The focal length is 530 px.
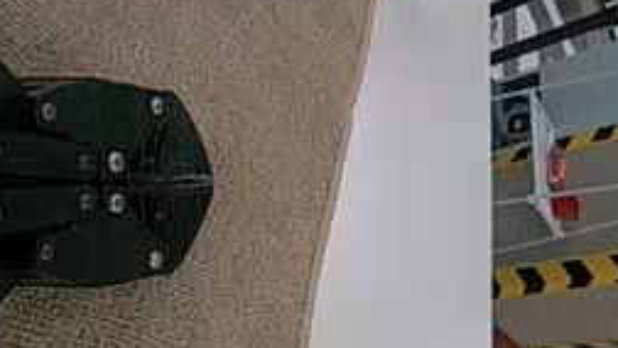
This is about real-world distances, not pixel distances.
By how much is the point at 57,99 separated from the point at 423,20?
0.360m

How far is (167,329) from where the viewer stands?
0.682 ft

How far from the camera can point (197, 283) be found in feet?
0.722

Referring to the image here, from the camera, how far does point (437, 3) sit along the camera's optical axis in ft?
1.615

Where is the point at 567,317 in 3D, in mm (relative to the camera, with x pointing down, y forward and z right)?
(648, 2240, 1161)

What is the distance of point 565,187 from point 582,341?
944 mm

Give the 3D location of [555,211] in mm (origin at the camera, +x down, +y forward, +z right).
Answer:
(147, 1928, 945)

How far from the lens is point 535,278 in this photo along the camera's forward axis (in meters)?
2.055

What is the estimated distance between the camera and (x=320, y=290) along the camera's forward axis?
0.893 feet

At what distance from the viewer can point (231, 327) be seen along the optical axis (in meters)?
0.227

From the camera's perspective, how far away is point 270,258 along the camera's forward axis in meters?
0.249

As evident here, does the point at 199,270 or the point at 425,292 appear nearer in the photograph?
the point at 199,270

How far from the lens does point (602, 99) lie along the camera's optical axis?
7.503 ft

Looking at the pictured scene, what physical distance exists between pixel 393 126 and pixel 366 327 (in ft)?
0.476

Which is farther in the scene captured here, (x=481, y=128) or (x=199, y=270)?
(x=481, y=128)

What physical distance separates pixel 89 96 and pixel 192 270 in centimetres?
8.2

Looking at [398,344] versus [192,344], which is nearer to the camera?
[192,344]
